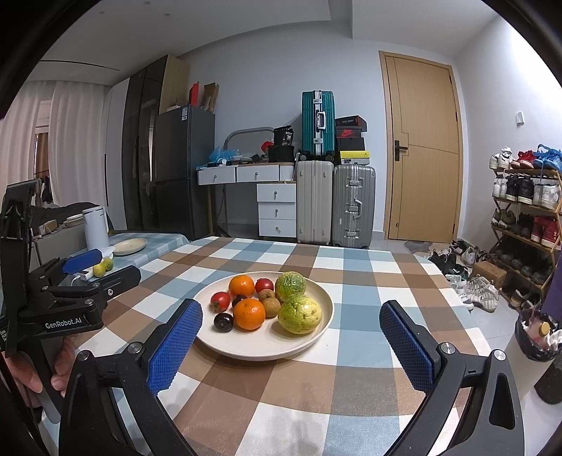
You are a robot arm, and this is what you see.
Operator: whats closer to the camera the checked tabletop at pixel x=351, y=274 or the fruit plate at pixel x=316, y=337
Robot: The fruit plate
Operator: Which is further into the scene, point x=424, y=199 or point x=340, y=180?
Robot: Point x=424, y=199
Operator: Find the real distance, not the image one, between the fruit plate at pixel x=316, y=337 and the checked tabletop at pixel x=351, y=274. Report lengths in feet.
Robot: 0.8 feet
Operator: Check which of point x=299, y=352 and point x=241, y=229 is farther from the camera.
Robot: Point x=241, y=229
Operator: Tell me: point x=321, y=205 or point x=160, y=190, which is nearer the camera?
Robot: Point x=321, y=205
